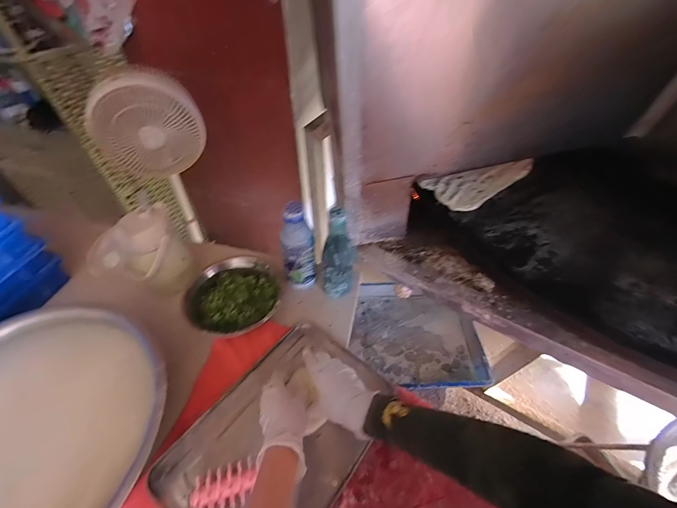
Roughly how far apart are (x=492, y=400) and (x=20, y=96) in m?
2.027

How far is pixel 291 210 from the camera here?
1.750ft

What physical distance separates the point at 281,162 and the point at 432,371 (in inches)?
38.26

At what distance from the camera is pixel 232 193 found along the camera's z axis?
139.7 cm

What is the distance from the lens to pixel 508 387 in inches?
53.02

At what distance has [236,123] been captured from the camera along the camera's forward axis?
122.7 centimetres

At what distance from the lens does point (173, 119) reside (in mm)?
782

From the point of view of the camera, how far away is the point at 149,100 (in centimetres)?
72.7

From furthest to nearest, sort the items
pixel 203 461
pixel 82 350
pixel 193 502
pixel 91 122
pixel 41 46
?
pixel 41 46 > pixel 91 122 > pixel 82 350 > pixel 203 461 > pixel 193 502

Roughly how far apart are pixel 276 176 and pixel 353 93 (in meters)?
1.018

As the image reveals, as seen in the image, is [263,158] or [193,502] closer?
[193,502]

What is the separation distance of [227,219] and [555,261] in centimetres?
133.7

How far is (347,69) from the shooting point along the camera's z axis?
1.078ft

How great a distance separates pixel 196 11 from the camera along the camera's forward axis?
3.322ft

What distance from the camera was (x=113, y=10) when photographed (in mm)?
859

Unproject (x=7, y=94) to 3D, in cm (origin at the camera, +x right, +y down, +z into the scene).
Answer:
(-114.4, -55.1, 105.0)

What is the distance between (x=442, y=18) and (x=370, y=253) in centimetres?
41.0

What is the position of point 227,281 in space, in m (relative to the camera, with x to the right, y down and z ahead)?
(-0.231, 0.058, 0.629)

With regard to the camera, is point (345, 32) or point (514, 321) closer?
point (345, 32)

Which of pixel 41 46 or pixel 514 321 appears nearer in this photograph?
pixel 514 321

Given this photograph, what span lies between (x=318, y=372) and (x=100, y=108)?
2.472 feet

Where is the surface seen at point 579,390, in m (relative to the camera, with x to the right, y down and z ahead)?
(1.032, 0.583, 1.301)

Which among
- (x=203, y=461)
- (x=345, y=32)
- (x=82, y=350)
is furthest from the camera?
(x=82, y=350)
